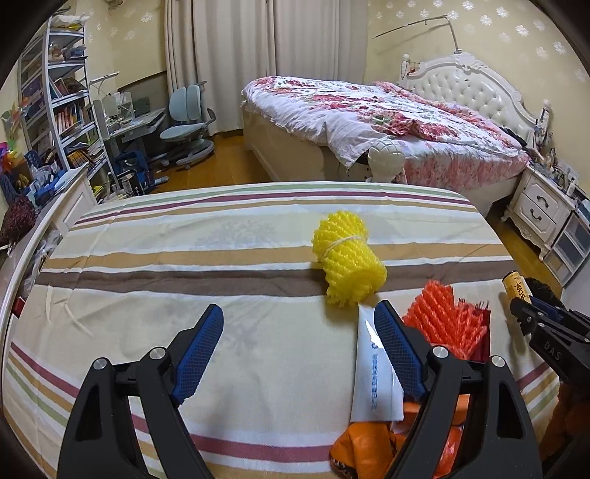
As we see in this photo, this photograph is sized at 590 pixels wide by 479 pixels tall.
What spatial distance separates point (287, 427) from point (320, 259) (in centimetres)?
13.4

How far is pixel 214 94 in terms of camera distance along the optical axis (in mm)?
1939

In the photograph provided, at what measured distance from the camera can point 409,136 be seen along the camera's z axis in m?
0.561

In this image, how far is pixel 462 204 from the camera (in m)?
0.297

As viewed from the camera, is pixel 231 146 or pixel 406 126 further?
pixel 231 146

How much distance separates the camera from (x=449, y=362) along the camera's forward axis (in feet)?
0.201

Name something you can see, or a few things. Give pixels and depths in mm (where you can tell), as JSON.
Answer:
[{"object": "white tube", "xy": [372, 372], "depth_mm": 119}, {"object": "sheet", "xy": [184, 258], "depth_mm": 218}, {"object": "yellow foam net roll", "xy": [346, 258]}, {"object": "orange foam net roll", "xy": [442, 316]}, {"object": "desk chair", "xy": [188, 122], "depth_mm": 1841}]

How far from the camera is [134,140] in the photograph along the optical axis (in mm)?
1665

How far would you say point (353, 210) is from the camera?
270 millimetres

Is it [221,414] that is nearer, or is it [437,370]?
[437,370]

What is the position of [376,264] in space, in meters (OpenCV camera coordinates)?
(0.058, 0.012, 0.161)

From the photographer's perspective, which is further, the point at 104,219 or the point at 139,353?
the point at 104,219

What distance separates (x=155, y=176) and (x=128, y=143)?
0.464 meters

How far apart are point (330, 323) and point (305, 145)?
0.806m

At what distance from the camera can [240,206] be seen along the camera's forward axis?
0.922 ft

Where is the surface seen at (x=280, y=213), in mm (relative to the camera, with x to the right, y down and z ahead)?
(-21, -42, 268)

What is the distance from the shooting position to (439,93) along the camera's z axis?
1.619m

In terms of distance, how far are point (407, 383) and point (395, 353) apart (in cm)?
1.6
